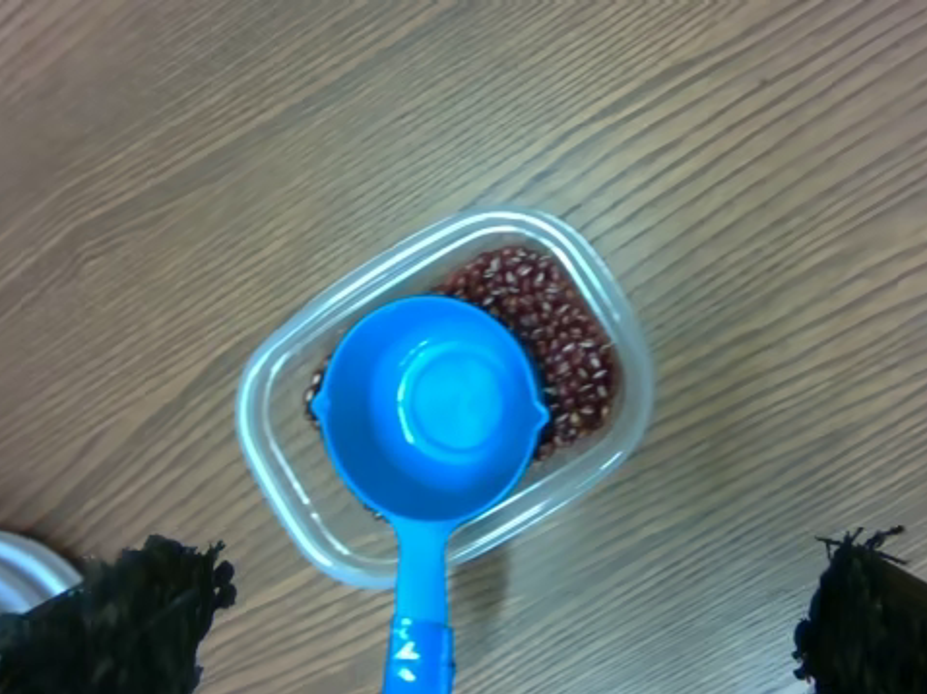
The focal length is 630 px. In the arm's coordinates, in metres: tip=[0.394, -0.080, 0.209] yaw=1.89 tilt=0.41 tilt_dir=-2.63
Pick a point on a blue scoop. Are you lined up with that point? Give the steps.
Blue scoop: at (429, 410)
Where the gripper would land: (554, 423)
Gap right in the picture ≈ -0.054 m
Gap up in the picture ≈ 0.003 m
Picture right, in the arm's axes = (cos(yaw), sin(yaw)) = (cos(1.89), sin(1.89)) = (-0.314, 0.949)
Picture up, in the arm's axes = (-sin(yaw), cos(yaw)) = (-0.949, -0.314)
Move = gap right × picture right + gap up × picture up = -0.054 × (-0.314, 0.949) + 0.003 × (-0.949, -0.314) = (0.014, -0.052) m
Target = tip + move = (0.394, -0.080) + (0.014, -0.052) = (0.408, -0.132) m
Distance to move = √(0.014² + (-0.052)²) = 0.054 m
Lined up (within 0.02 m)? 0.054 ≥ 0.02, so no
